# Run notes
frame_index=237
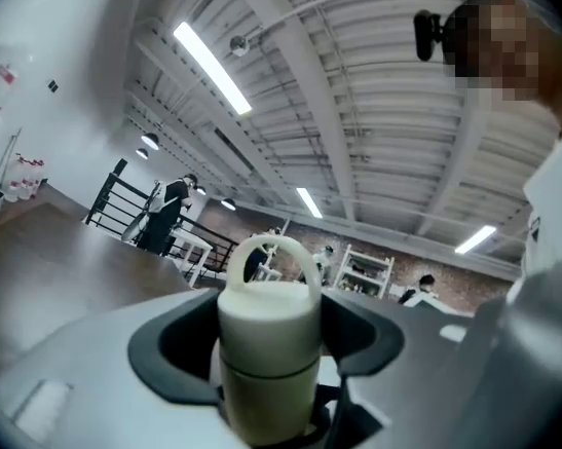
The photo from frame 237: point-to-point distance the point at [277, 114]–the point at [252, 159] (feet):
4.0
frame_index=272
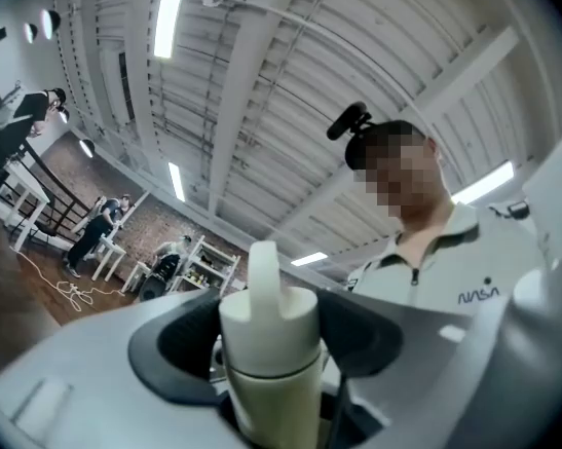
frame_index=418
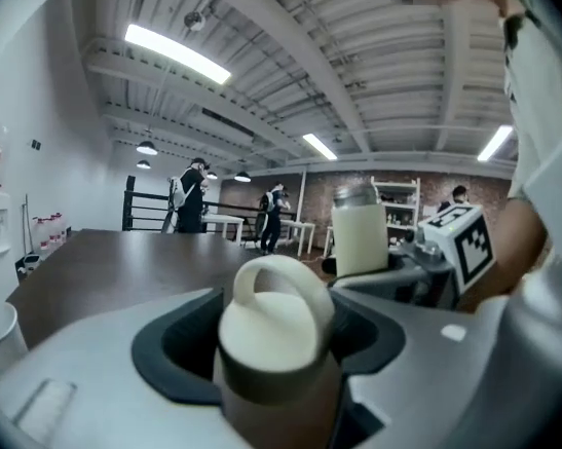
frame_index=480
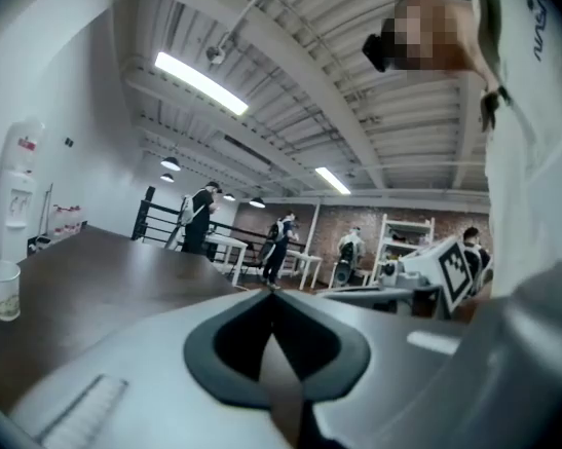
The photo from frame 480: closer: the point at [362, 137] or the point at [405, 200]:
point at [362, 137]
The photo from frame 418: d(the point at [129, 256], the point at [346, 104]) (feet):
9.6
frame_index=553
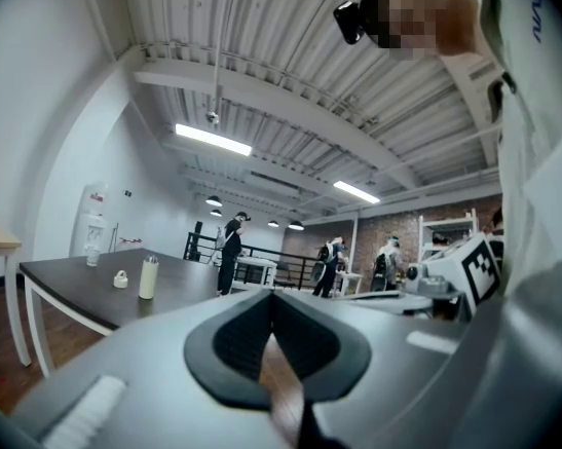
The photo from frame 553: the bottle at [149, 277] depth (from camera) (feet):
1.5
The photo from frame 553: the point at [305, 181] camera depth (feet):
12.3
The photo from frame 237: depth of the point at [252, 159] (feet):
10.1
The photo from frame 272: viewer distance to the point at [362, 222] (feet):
8.9
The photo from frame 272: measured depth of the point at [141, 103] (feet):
5.1
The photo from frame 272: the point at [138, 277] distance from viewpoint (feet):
7.8
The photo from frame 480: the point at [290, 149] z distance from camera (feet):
10.7
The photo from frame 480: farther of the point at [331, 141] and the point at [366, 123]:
point at [331, 141]
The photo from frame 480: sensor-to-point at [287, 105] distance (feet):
6.6
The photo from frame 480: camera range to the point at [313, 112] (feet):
6.7
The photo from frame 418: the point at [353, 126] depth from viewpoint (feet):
7.7
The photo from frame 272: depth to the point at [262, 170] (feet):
7.9
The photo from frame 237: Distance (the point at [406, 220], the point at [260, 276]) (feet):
13.1
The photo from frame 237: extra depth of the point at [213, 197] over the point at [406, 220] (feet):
7.8
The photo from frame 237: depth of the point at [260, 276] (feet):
14.4
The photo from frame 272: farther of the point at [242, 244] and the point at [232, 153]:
point at [242, 244]
